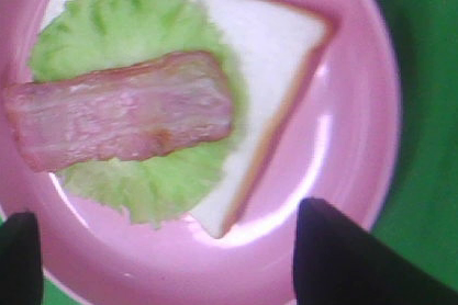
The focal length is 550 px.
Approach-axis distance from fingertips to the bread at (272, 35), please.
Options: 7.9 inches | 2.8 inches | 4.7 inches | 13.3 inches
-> 4.7 inches
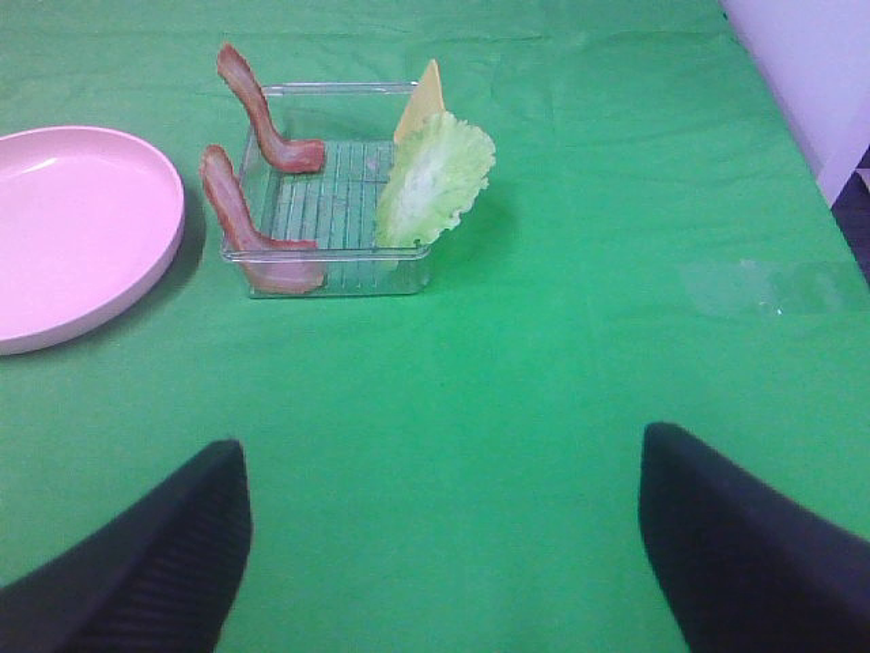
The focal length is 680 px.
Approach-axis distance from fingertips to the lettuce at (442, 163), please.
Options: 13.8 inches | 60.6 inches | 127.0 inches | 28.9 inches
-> 13.8 inches
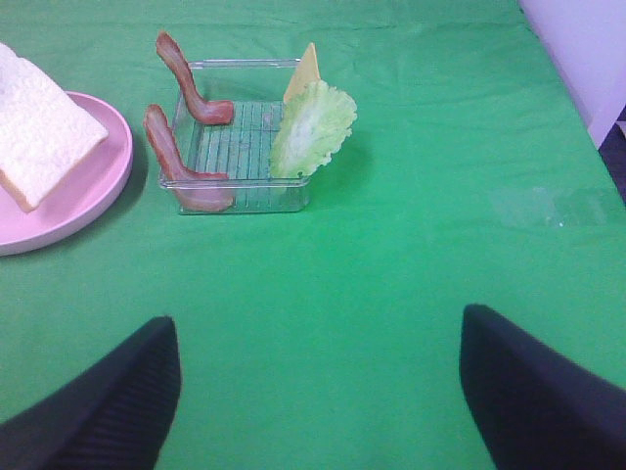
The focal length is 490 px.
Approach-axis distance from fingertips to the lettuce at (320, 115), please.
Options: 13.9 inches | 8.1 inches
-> 13.9 inches
